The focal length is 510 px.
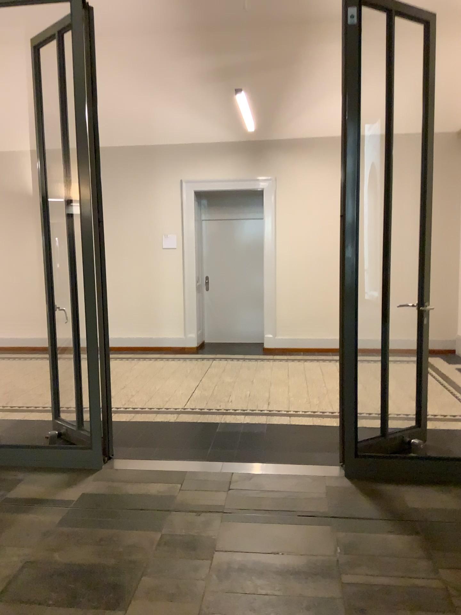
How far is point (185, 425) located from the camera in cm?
432

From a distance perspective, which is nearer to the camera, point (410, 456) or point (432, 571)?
point (432, 571)

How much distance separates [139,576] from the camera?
233cm

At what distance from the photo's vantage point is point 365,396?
3932mm

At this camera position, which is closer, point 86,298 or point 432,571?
point 432,571

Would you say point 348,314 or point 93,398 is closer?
point 348,314

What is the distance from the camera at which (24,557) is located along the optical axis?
2.50m

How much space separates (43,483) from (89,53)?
2.76 meters

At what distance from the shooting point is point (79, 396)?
12.6ft

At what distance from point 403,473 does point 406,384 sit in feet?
2.45

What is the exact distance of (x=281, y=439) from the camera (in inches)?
156

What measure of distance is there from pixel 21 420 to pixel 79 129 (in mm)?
2453

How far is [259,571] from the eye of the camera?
7.70 ft

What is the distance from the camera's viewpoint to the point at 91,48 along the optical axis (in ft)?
10.6

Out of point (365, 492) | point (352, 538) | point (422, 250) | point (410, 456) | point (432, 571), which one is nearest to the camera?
point (432, 571)

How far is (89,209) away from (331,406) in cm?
281

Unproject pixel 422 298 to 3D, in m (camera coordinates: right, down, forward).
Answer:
(1.39, -0.02, 3.67)

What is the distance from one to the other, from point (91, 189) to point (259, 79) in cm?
234

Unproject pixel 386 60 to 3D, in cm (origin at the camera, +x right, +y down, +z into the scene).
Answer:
(101, -155, 329)

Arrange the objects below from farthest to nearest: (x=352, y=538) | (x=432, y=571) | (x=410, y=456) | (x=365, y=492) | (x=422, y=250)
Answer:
1. (x=422, y=250)
2. (x=410, y=456)
3. (x=365, y=492)
4. (x=352, y=538)
5. (x=432, y=571)

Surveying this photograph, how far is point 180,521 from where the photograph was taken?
110 inches

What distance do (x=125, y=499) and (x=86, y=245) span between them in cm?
165

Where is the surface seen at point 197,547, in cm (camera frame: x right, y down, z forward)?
(-16, 123, 254)
